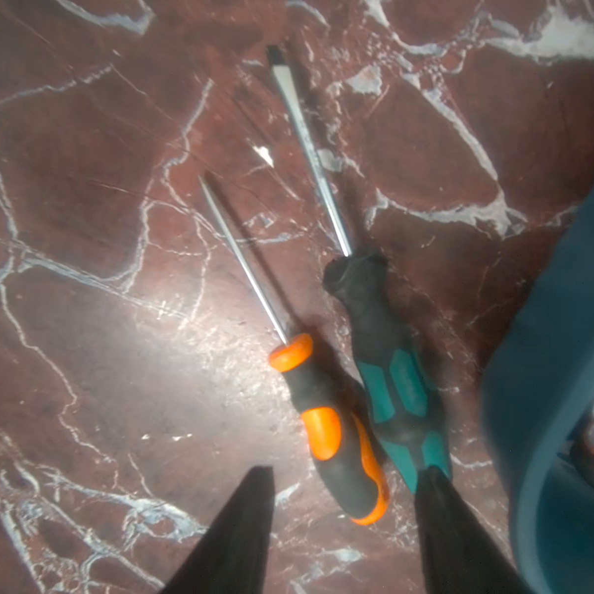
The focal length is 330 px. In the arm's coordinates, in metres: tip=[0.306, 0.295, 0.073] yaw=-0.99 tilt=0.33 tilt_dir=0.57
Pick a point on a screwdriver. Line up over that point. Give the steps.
Screwdriver: at (405, 407)
Spot straight below the gripper: (345, 413)
Offset right in the image ≈ 0.022 m
Offset up in the image ≈ 0.008 m
Image right, in the arm's axes = (cos(yaw), sin(yaw)) = (cos(-0.99), sin(-0.99)) = (0.549, -0.836)
Image up, in the arm's axes = (-sin(yaw), cos(yaw)) = (0.836, 0.549)
Move = offset right × image right + offset up × image up = 0.022 × (0.549, -0.836) + 0.008 × (0.836, 0.549) = (0.019, -0.014) m
Target = tip + move = (0.306, 0.295) + (0.019, -0.014) = (0.325, 0.281) m
Distance to move = √(0.019² + (-0.014)²) = 0.024 m
Lined up before moving (within 0.02 m)? 0.024 ≥ 0.02, so no
